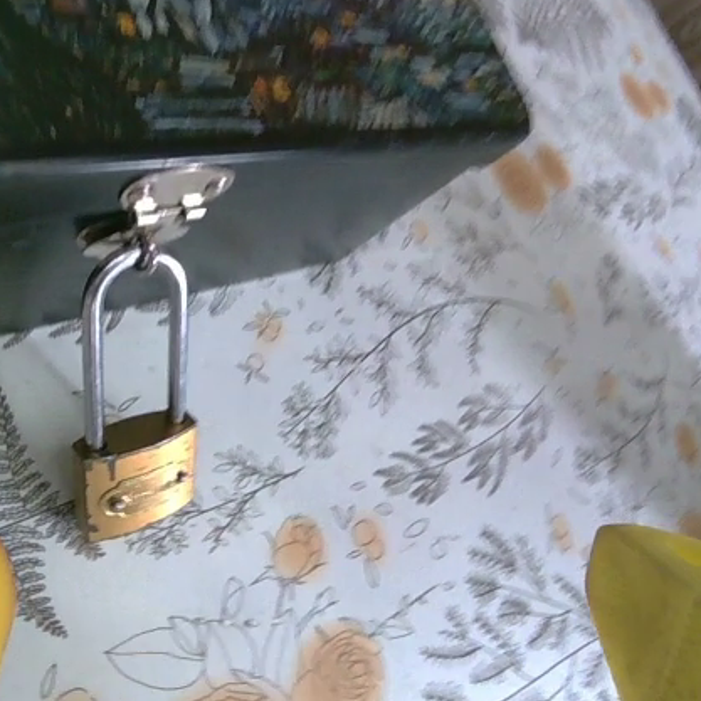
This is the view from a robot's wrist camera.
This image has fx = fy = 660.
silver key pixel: silver key not visible
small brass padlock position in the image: (x=133, y=473)
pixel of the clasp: (x=160, y=199)
